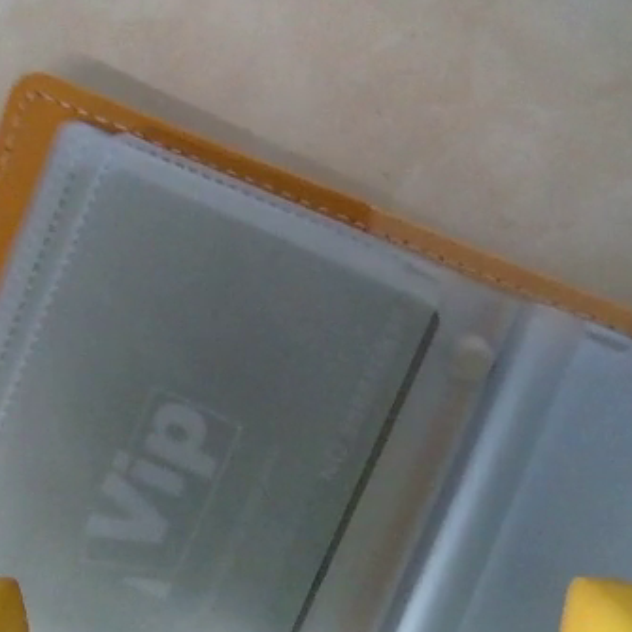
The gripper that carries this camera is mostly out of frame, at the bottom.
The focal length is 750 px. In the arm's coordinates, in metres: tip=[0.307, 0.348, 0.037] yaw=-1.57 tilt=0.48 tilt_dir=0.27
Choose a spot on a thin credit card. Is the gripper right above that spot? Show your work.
Thin credit card: at (174, 455)
Spot straight below the gripper: (309, 576)
Error right in the picture ≈ -0.020 m
Error up in the picture ≈ 0.018 m
Picture right, in the arm's axes = (cos(yaw), sin(yaw)) = (cos(-1.57), sin(-1.57)) = (0.001, -1.000)
Picture up, in the arm's axes = (-sin(yaw), cos(yaw)) = (1.000, 0.001)
Move = error right × picture right + error up × picture up = -0.020 × (0.001, -1.000) + 0.018 × (1.000, 0.001) = (0.018, 0.020) m
Target = tip + move = (0.307, 0.348) + (0.018, 0.020) = (0.325, 0.368) m
Distance to move = √(0.018² + 0.020²) = 0.027 m
Lined up (within 0.02 m)? 0.027 ≥ 0.02, so no
